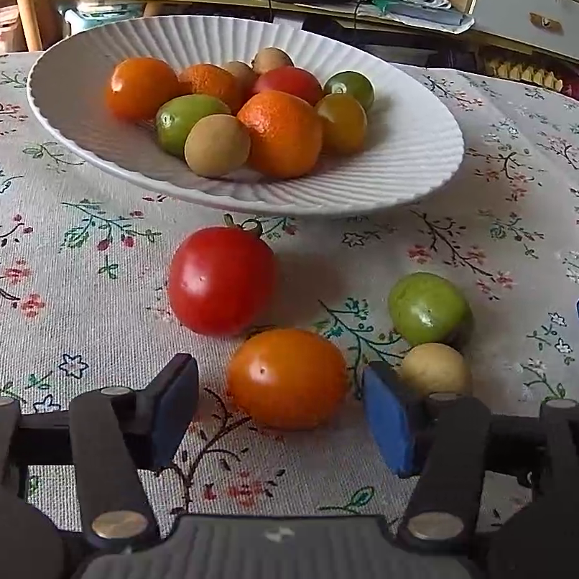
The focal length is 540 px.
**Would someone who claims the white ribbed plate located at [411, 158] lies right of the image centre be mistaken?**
no

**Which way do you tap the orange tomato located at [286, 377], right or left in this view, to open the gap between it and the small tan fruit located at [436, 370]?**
left

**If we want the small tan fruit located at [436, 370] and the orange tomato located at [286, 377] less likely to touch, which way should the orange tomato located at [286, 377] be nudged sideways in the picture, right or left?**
left

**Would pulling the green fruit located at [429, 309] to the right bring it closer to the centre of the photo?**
no

